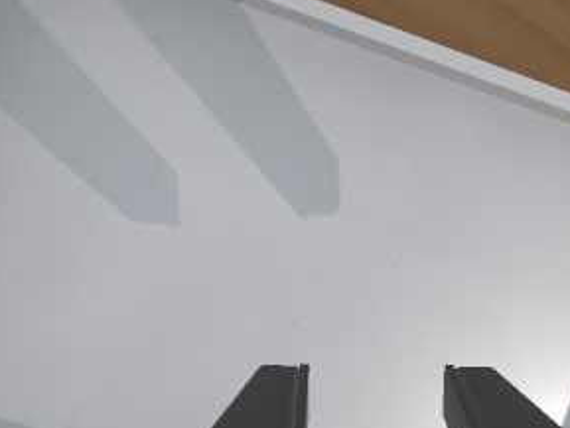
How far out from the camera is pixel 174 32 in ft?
0.461

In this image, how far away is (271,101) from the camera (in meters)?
0.142

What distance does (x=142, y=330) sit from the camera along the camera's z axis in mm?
150

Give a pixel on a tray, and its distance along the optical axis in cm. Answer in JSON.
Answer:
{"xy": [241, 227], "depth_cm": 14.6}

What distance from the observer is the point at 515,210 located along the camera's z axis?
14.5 centimetres

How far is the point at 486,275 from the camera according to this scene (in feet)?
0.483

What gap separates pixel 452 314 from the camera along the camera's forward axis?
5.85 inches
